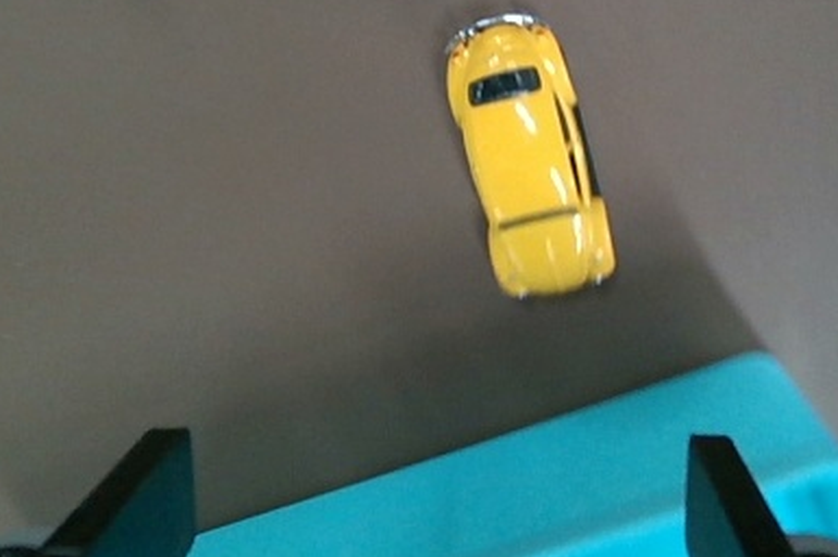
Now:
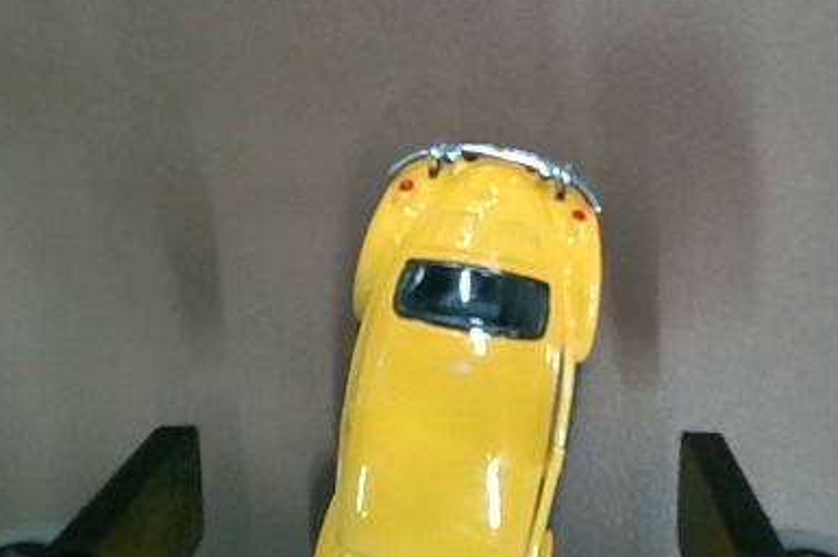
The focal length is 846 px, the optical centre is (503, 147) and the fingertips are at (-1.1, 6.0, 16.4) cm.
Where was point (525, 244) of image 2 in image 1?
[520, 55]
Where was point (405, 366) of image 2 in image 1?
[486, 133]
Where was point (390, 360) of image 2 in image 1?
[478, 133]
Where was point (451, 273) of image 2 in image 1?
[491, 80]
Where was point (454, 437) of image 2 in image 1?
[526, 157]
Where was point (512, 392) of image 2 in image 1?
[539, 127]
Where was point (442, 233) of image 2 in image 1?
[481, 65]
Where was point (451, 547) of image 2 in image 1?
[543, 207]
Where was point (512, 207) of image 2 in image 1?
[509, 43]
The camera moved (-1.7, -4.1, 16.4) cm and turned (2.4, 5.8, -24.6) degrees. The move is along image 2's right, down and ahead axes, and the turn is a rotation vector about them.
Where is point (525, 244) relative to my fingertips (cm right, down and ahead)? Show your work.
Match in image 1: (520, 55)
Lens distortion: small
With the camera's turn undone = (520, 55) rotated by (-2.4, -5.8, 24.6) degrees = (466, 87)
Disparity in y = 87 − 244 = -157 px
Pixels from centre = 87 − 147 = -60 px
Depth = (focal length × move down − pixels from centre × move ahead) / disparity = (846 × (-4.1) − (-60) × 16.4) / (-157) = (-3468.6 − (-984)) / (-157) = -2484.6 / (-157) = 15.8 cm
Right of the camera = (x − centre x) × depth / focal length = (525 − 503) × 15.8 / 846 = 0.4 cm
Down from the camera = (y − centre y) × depth / focal length = (244 − 147) × 15.8 / 846 = 1.8 cm
From the fingertips = (right, down, depth) − fingertips = (0.4, 1.8, 15.8) − (-1.1, 6.0, 16.4) = (1.5, -4.2, -0.6) cm
Between the fingers? no
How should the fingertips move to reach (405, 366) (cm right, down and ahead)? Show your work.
Match in image 1: (486, 133)
Lens distortion: small
With the camera's turn undone = (486, 133) rotated by (-2.4, -5.8, 24.6) degrees = (402, 143)
Disparity in y = 143 − 366 = -223 px
Pixels from centre = 143 − 147 = -4 px
Depth = (focal length × move down − pixels from centre × move ahead) / disparity = (846 × (-4.1) − (-4) × 16.4) / (-223) = (-3468.6 − (-65.6)) / (-223) = -3403 / (-223) = 15.3 cm
Right of the camera = (x − centre x) × depth / focal length = (405 − 503) × 15.3 / 846 = -1.8 cm
Down from the camera = (y − centre y) × depth / focal length = (366 − 147) × 15.3 / 846 = 4.0 cm
From the fingertips = (right, down, depth) − fingertips = (-1.8, 4.0, 15.3) − (-1.1, 6.0, 16.4) = (-0.7, -2.0, -1.1) cm
Between the fingers? no
